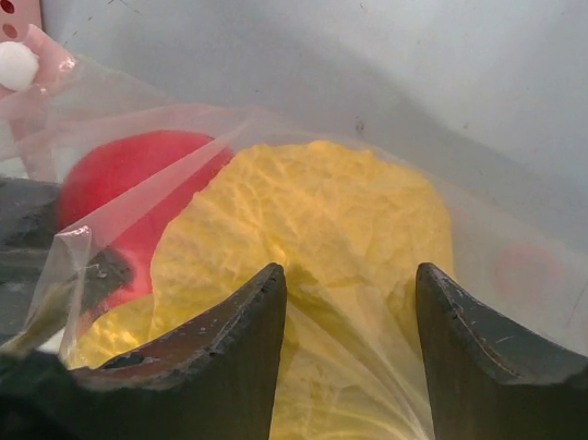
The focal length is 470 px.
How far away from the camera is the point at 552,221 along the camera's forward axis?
6.63 inches

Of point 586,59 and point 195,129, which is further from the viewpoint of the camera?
point 195,129

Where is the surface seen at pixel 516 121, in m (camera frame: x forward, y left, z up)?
(0.173, -0.087, 0.039)

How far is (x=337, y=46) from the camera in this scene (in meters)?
0.21

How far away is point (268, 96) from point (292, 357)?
131mm

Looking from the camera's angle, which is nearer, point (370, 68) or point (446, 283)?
point (446, 283)

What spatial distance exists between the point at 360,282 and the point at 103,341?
0.274 ft

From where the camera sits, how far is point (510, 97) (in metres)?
0.17

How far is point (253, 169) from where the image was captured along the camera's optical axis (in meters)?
0.18

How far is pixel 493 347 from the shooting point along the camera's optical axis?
77 mm

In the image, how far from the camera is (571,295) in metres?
0.17

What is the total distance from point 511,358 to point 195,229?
4.80 inches

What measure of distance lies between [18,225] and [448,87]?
7.73 inches

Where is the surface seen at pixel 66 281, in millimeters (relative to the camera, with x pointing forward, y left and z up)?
(165, 75, -20)

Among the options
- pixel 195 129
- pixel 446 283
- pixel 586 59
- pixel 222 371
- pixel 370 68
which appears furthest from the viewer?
pixel 195 129

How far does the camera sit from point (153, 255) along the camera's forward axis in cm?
16.7

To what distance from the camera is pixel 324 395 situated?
0.15 meters

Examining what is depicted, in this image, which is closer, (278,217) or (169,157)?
(278,217)

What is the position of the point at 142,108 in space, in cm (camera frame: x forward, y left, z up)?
(27.5, 8.4, 6.3)

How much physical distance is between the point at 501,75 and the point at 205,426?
0.17 meters

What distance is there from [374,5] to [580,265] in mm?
137

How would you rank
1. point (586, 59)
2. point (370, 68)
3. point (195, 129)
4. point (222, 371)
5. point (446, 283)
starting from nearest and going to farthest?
point (222, 371), point (446, 283), point (586, 59), point (370, 68), point (195, 129)

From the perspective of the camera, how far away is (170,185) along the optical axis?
18.4 centimetres
